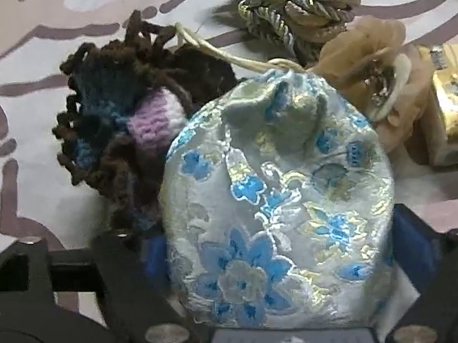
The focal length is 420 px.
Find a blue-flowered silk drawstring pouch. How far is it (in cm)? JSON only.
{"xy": [278, 188], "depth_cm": 11.4}
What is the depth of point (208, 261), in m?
0.108
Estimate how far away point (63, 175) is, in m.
0.197
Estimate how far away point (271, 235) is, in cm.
10.7
